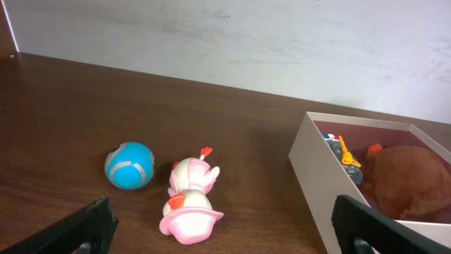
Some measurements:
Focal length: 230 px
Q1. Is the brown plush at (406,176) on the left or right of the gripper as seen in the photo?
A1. right

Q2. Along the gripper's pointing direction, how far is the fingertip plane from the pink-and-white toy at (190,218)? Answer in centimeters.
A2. about 9.3 cm

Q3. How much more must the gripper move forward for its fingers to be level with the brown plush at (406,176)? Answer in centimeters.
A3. about 17.4 cm

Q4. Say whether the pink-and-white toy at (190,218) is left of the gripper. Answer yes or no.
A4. yes

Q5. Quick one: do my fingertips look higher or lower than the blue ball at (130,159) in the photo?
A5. lower

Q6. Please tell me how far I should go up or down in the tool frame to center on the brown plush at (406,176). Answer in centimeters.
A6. down by 12.0 cm

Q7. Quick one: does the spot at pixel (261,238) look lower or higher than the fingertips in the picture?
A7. lower

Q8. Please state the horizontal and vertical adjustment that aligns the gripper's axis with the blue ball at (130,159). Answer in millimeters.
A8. left by 111 mm, down by 78 mm

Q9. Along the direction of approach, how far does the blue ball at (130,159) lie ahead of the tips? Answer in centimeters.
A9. about 15.1 cm

